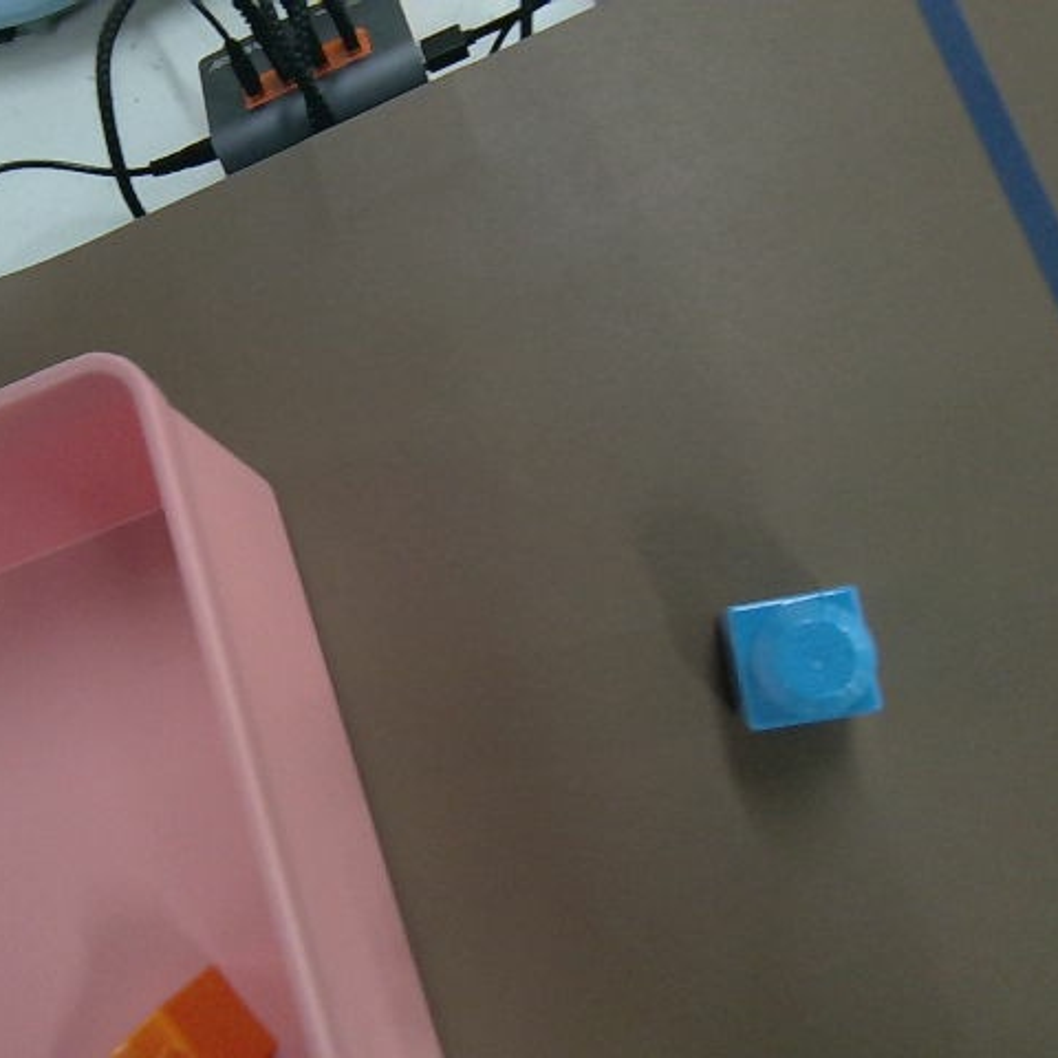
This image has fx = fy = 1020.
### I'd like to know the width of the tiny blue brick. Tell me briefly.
I'd estimate 3.6 centimetres.

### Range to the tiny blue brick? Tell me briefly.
It's about 23.5 centimetres away.

